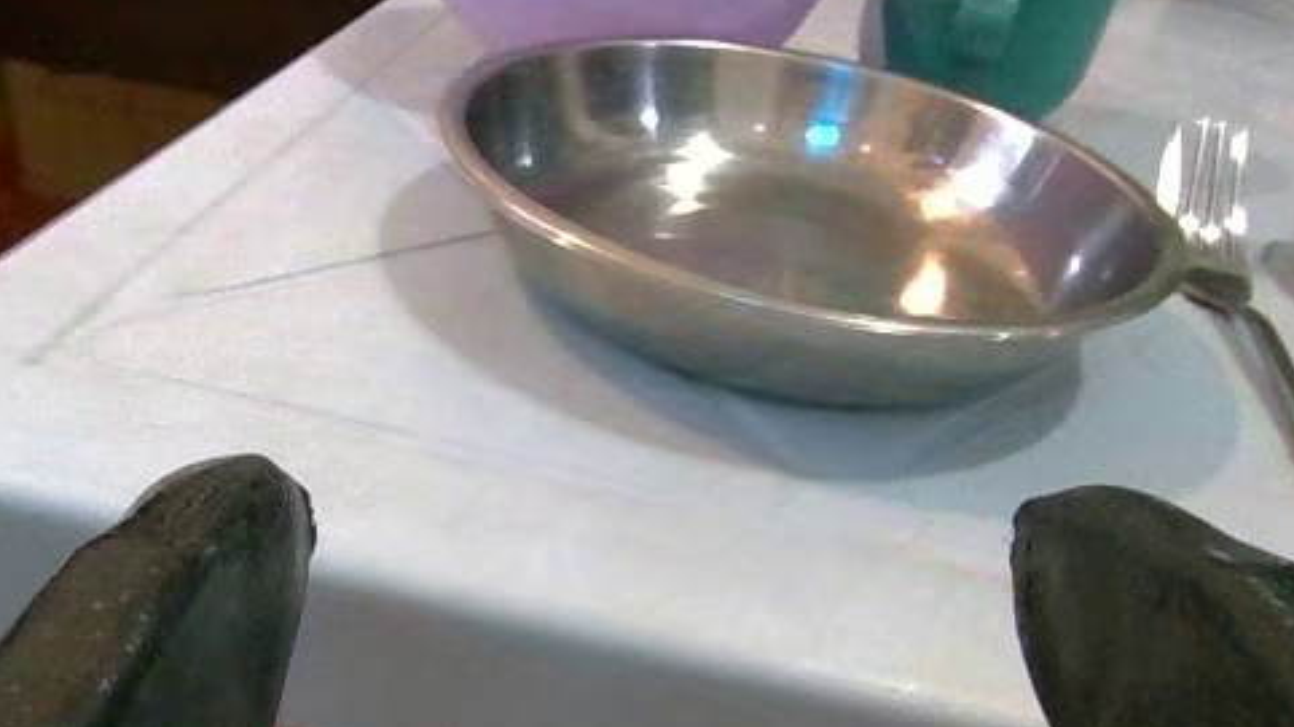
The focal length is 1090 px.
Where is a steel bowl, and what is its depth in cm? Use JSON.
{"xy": [817, 221], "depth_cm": 28.4}
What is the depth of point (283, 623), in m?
0.095
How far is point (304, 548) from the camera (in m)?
0.105
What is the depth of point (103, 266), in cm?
23.1
